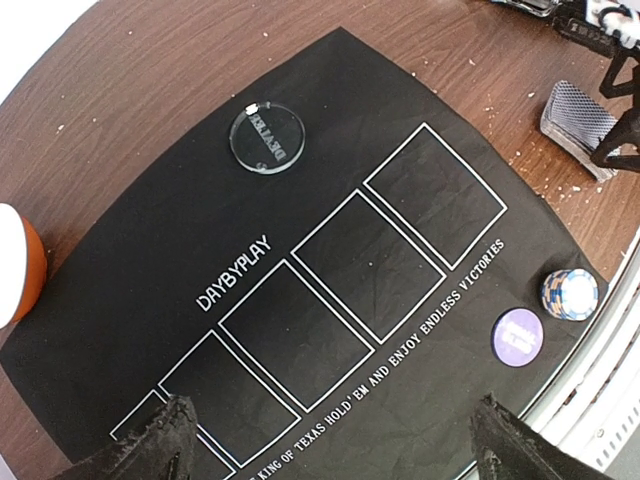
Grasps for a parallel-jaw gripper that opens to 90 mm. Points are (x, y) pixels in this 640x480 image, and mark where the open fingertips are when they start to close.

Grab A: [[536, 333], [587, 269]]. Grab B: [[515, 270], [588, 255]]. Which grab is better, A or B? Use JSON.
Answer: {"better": "A", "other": "slips"}

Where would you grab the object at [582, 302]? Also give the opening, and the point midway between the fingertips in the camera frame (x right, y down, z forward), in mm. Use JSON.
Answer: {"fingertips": [[560, 244], [563, 346]], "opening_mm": 86, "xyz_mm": [196, 38, 235]}

